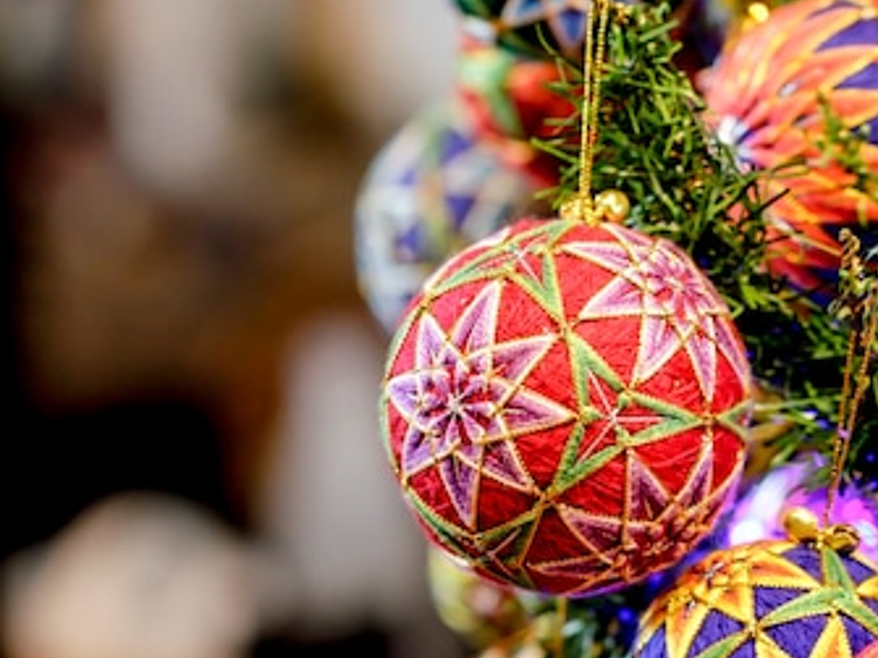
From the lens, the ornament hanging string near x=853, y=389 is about 632 millimeters away.
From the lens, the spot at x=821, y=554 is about 621 millimeters away.
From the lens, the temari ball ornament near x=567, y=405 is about 588 millimeters away.
